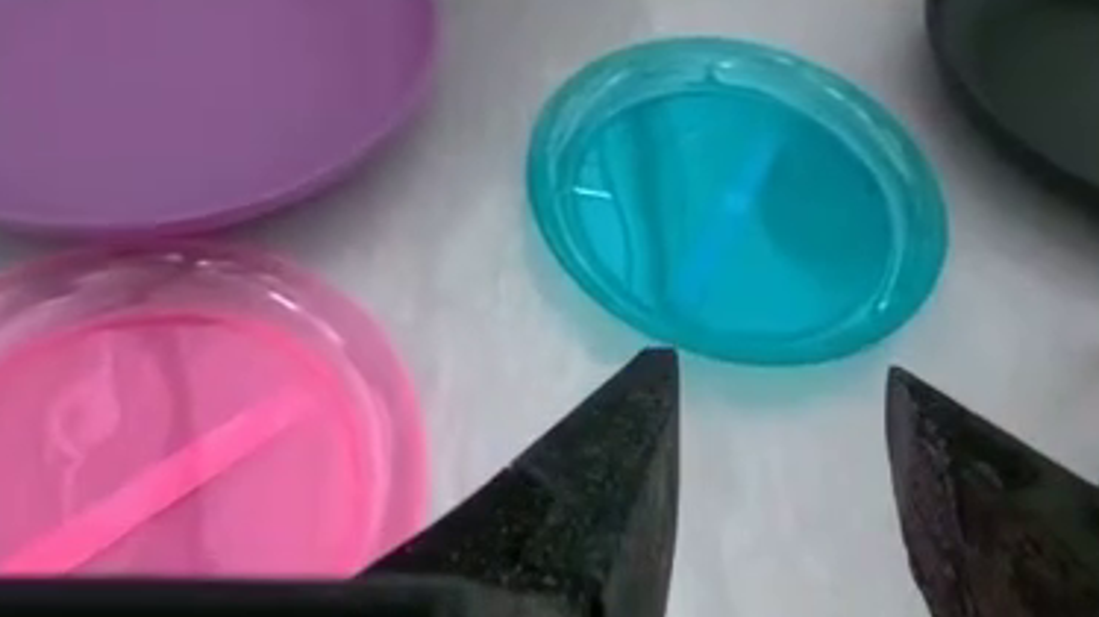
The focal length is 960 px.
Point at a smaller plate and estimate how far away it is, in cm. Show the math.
Position in the image: (736, 195)
Edge pixels: (533, 133), (937, 268)
Size in the image = sqrt((937 - 533)^2 + (268 - 133)^2) = 426 px
True size ≈ 15.3 cm
Distance = focal length * true size / size in the image = 960 * 15.3 / 426 = 34.5 cm
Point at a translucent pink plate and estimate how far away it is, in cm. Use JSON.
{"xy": [133, 415], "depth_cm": 26.7}
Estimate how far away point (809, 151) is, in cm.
38.0
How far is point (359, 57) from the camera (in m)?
0.361
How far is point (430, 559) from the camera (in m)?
0.062
